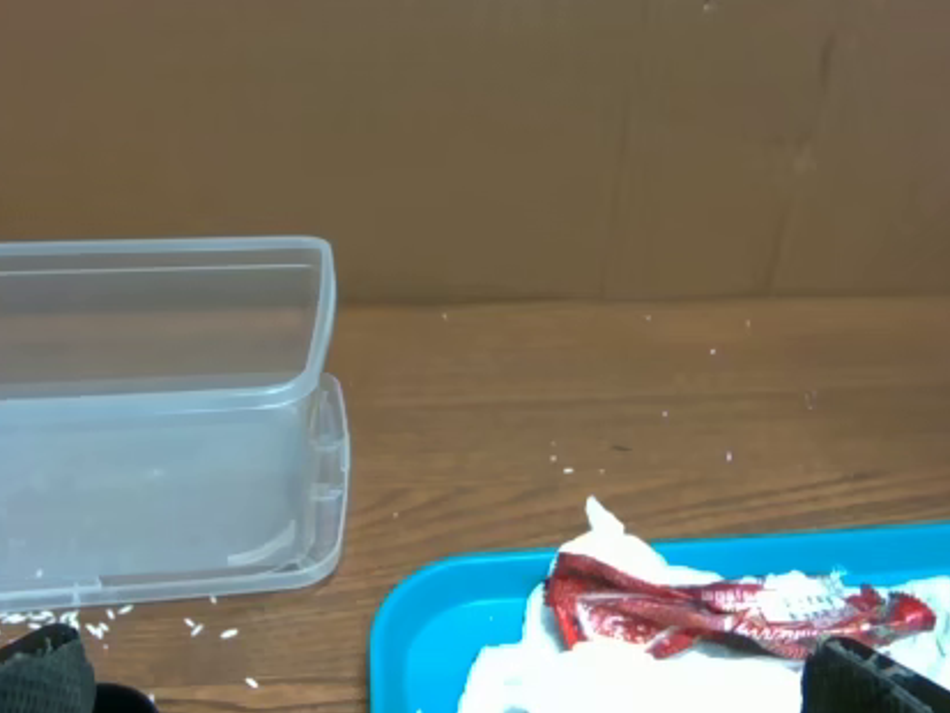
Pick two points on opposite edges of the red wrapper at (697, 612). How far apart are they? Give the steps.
Real span: about 13.5 cm
Endpoints: (547, 598), (913, 633)
Span in pixels = sqrt((913 - 547)^2 + (633 - 598)^2) = 368 px
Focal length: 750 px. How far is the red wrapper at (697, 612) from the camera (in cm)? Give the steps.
Depth = focal length * real span / span in pixels = 750 * 13.5 / 368 = 27.5 cm
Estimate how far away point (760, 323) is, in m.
0.600
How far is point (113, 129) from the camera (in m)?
0.531
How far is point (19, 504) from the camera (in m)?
0.305
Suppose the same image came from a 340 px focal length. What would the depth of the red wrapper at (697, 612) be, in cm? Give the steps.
Depth = focal length * real span / span in pixels = 340 * 13.5 / 368 = 12.5 cm
